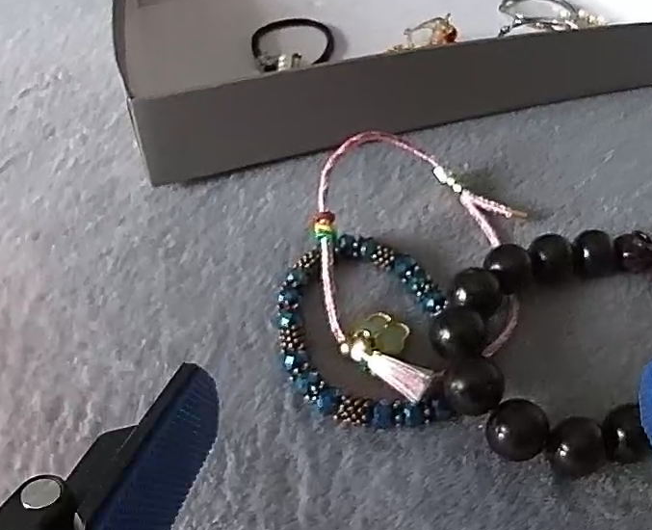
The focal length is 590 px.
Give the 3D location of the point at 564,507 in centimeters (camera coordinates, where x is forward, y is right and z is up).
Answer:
(12.0, 5.2, -5.7)

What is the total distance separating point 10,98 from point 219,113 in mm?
146

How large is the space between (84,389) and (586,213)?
0.17 m

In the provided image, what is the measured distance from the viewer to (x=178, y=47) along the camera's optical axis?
0.918 ft

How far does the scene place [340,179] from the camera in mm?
205

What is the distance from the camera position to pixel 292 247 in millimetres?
184

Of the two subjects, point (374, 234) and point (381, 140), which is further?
point (381, 140)

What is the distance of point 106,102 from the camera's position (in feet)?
0.82

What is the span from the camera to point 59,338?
16.2cm

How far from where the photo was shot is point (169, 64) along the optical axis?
0.27 meters

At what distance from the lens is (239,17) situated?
301 millimetres

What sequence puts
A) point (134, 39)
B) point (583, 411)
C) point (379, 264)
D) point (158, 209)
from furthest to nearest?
point (134, 39), point (158, 209), point (379, 264), point (583, 411)

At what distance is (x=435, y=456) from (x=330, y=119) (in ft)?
0.40

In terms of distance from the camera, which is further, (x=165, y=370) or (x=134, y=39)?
(x=134, y=39)

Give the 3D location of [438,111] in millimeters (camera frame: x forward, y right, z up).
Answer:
(217, 42, 58)

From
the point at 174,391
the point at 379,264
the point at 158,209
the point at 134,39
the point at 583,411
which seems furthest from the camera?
the point at 134,39

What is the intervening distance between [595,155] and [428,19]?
0.433ft

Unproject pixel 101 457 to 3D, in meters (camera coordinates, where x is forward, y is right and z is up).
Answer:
(0.087, -0.037, -0.031)

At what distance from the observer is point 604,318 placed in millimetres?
157

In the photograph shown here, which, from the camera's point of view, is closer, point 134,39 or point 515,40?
point 515,40

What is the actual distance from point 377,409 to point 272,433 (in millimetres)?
26

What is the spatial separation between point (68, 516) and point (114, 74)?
24.1cm

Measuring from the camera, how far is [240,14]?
0.30 metres
